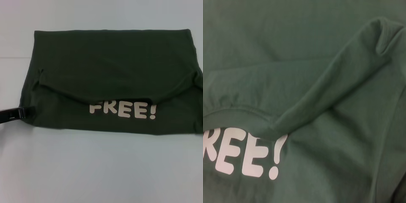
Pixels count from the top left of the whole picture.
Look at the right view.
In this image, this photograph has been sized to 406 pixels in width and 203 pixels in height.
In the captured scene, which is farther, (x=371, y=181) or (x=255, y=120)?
(x=255, y=120)

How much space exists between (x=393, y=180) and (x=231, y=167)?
0.19m

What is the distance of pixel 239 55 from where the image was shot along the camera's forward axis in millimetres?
370

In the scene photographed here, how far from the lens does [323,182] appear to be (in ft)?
0.77

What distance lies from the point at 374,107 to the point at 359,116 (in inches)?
0.64

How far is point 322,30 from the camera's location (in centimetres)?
30.4

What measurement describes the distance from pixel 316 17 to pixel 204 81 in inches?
7.80

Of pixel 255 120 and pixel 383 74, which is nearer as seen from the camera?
pixel 383 74

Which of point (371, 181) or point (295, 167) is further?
point (295, 167)

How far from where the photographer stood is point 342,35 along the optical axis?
0.29 metres

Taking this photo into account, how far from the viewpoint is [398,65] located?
23.4 cm

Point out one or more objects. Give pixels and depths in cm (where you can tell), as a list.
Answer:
- shirt (313,84)
- lettering (232,154): 31.7 cm

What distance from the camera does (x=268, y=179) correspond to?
27.7 centimetres

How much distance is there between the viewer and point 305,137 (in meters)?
0.26

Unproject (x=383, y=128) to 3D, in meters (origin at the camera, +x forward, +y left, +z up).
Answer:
(0.224, -0.070, -0.024)

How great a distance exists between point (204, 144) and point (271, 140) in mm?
124

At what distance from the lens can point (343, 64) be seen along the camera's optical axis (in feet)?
0.77

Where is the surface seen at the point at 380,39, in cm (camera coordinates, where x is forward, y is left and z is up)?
(22.7, -6.8, 5.5)
